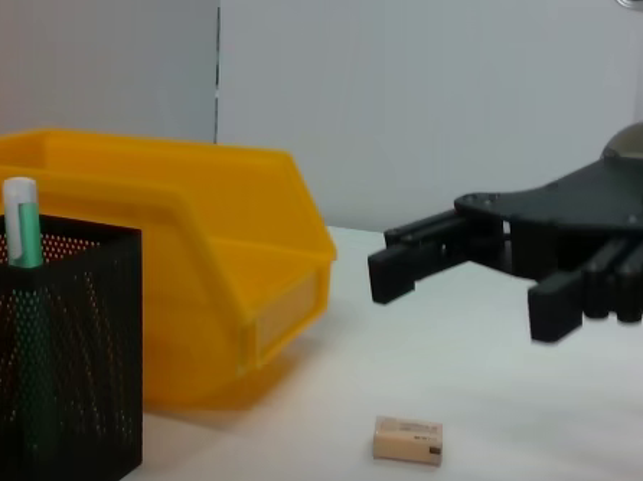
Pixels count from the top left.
depth from camera for the eraser at (410, 441)
[a] 23.2 cm
[b] 40.9 cm

b

How long is the eraser at (410, 441) at its longest point?
[a] 3.2 cm
[b] 4.9 cm
[c] 7.6 cm

a

At what distance from the camera does the pen holder at (23, 392) appear?
[a] 33.3 cm
[b] 18.6 cm
[c] 10.4 cm

a

Is the eraser at (410, 441) more than 4 cm wide, edge to edge?
[a] No
[b] Yes

a

Give me the depth of the trash can at (211, 262).
[a] 29.9 cm
[b] 15.1 cm
[c] 42.2 cm
[d] 21.2 cm

c

Could you work out the distance between the trash can at (211, 262) and the eraser at (410, 441)?
[a] 12.5 cm
[b] 26.7 cm

a

